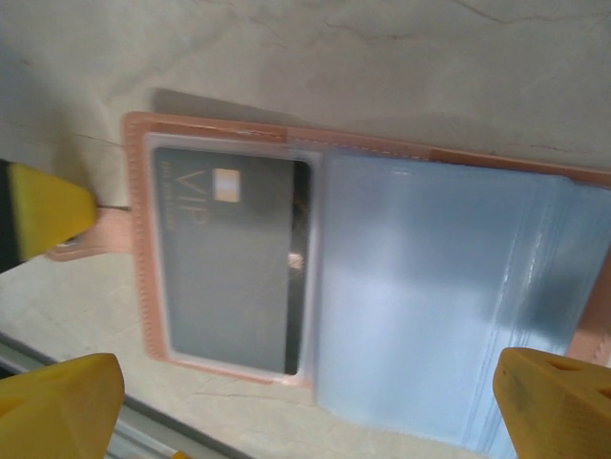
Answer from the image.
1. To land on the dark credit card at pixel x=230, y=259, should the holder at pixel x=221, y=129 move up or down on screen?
down
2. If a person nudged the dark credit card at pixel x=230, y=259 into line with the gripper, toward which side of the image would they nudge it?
right
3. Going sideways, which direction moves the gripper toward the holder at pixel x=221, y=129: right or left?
left
